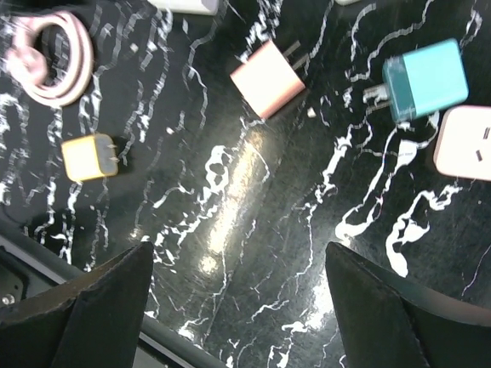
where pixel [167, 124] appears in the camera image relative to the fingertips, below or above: Above.
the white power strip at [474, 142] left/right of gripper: Right.
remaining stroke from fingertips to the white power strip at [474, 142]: 9 cm.
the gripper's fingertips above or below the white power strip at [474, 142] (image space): Below.
